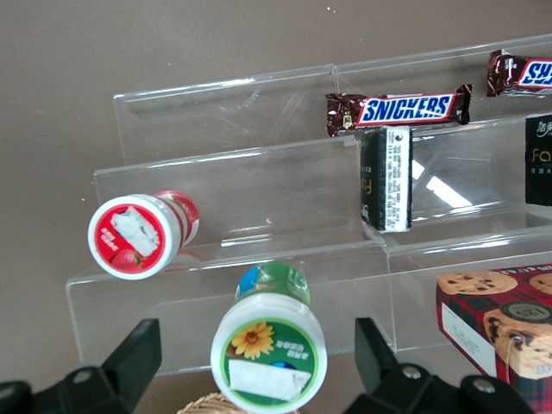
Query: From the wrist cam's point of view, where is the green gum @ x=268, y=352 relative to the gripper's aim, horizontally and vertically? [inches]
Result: right 0.2, then down 0.4
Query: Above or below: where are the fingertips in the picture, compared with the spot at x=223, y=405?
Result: above
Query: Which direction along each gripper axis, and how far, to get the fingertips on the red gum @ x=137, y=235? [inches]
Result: left 3.1, then up 1.1, then forward 2.2
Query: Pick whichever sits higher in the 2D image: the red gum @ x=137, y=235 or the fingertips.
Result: the red gum @ x=137, y=235
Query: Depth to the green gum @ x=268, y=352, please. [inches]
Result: 5.9
